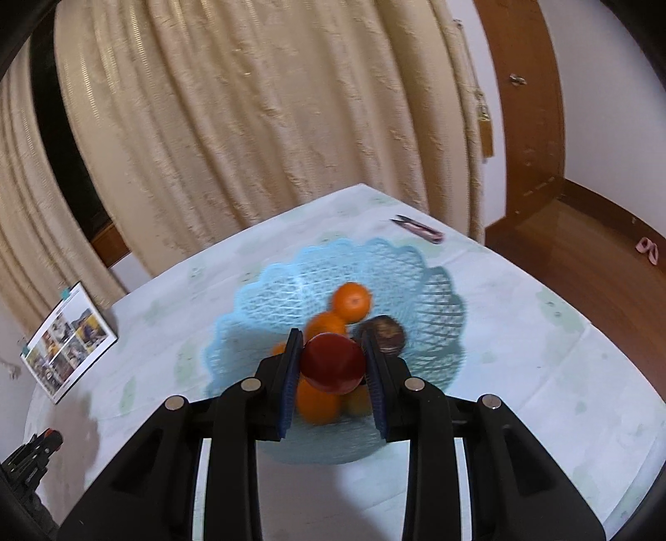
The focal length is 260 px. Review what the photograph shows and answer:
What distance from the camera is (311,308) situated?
0.270 meters

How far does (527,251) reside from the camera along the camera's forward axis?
3.862 ft

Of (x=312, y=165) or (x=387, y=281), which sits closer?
(x=387, y=281)

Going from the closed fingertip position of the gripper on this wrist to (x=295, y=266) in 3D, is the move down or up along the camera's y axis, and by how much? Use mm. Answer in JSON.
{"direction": "up", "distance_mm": 44}

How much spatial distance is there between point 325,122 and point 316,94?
0.093 meters

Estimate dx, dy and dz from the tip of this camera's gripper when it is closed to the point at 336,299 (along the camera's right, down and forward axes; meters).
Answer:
(0.005, -0.012, 0.104)

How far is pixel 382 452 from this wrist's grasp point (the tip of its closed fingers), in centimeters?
9.9

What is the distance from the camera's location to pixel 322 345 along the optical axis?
0.363ft

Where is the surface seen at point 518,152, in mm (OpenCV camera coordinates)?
(1059, -679, 1034)

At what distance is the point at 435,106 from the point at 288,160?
0.488 m

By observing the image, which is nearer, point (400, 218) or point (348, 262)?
point (348, 262)

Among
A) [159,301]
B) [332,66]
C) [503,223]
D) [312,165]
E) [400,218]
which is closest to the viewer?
[400,218]

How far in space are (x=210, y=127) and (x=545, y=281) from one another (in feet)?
5.073

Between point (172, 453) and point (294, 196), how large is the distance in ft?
2.221

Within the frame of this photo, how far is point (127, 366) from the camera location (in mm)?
296

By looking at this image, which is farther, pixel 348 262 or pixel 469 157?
pixel 469 157

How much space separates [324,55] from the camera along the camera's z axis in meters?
0.512

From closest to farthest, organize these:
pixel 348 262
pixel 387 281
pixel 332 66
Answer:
pixel 387 281 → pixel 348 262 → pixel 332 66

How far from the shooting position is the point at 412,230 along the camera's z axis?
341 millimetres

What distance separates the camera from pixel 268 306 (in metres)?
0.262

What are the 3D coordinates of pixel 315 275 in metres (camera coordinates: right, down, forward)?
(-0.015, 0.002, 0.276)

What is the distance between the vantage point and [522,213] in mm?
1298

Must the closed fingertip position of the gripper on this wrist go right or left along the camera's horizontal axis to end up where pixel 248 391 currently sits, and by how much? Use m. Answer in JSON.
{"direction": "left", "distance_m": 0.027}

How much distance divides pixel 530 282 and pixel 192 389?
15.18 inches

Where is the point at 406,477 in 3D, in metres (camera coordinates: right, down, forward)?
(0.051, 0.138, 0.125)

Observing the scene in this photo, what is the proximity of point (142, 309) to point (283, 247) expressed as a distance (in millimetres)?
323

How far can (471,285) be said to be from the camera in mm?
236
